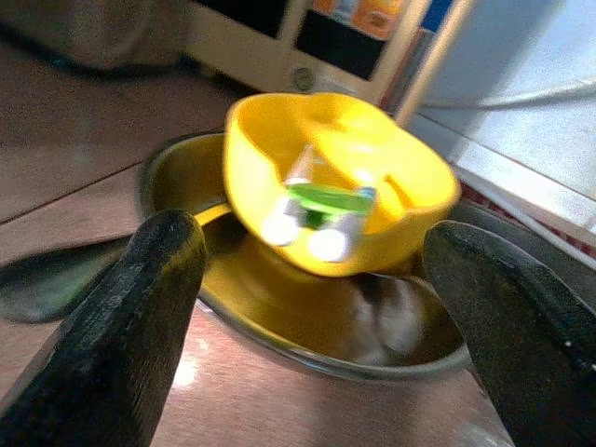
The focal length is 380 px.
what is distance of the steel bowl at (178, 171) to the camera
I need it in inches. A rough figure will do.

7 inches

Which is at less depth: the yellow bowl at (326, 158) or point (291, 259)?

point (291, 259)

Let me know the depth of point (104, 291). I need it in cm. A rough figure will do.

6 centimetres

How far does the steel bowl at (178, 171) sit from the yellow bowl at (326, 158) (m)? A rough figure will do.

0.09 metres

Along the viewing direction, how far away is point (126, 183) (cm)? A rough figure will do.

18 centimetres

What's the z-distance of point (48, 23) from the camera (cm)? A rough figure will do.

23 centimetres

